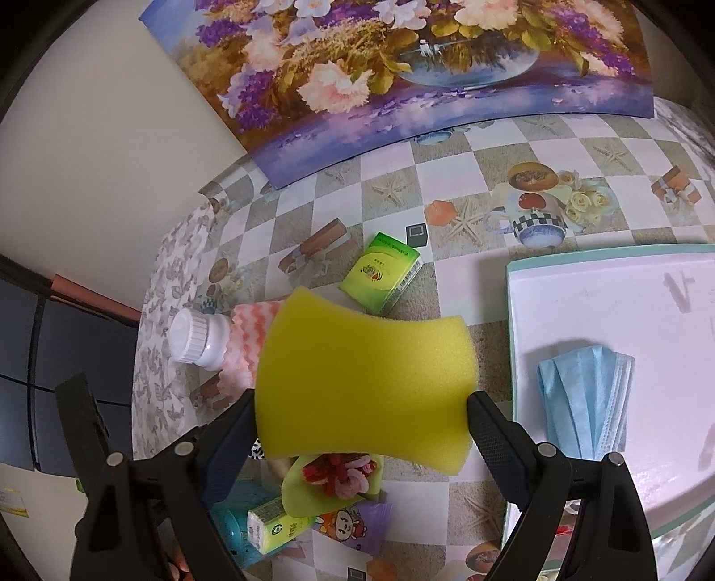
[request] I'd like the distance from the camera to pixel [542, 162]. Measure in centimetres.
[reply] Around 20.1 centimetres.
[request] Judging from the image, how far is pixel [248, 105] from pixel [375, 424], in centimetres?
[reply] Around 37.1 centimetres.
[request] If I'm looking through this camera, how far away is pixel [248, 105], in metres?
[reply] Around 0.249 metres.
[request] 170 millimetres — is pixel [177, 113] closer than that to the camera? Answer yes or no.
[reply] No.
